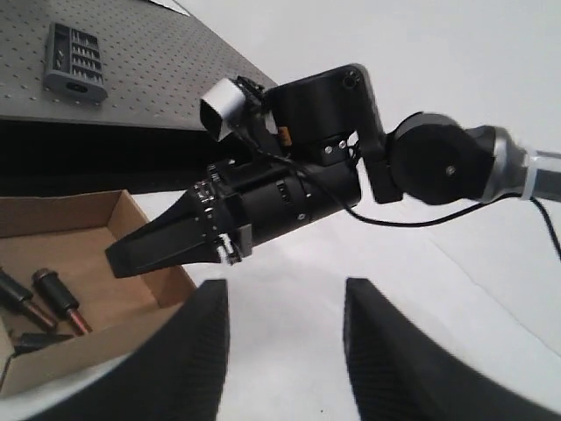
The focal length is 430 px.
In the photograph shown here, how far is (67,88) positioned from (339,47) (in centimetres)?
57.7

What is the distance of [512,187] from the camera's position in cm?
31.4

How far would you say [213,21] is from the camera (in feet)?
3.748

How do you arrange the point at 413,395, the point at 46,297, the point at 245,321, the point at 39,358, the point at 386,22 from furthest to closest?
the point at 386,22 > the point at 245,321 > the point at 46,297 > the point at 39,358 > the point at 413,395

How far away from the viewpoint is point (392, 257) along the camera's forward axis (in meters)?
0.715

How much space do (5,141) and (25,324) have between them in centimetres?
21.6

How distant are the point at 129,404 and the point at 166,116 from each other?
1.916 feet

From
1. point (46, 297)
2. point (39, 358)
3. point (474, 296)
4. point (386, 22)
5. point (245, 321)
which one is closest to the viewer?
point (39, 358)

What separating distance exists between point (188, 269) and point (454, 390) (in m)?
0.423

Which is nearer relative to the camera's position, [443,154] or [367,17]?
[443,154]

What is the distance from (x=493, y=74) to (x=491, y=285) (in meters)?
0.365

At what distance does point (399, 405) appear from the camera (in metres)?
0.073

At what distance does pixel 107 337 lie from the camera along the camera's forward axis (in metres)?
0.310

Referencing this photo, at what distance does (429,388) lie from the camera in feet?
0.222

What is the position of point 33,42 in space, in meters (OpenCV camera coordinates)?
(-0.337, -0.203, 0.595)

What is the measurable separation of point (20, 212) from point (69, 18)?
485 mm

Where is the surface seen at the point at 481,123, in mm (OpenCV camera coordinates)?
(347, -119, 756)

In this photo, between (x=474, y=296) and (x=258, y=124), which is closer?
(x=258, y=124)

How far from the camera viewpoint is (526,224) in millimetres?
724

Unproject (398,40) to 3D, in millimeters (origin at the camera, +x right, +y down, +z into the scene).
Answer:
(225, -290, 836)

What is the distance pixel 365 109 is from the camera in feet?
1.013

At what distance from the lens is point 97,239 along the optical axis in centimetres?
43.7
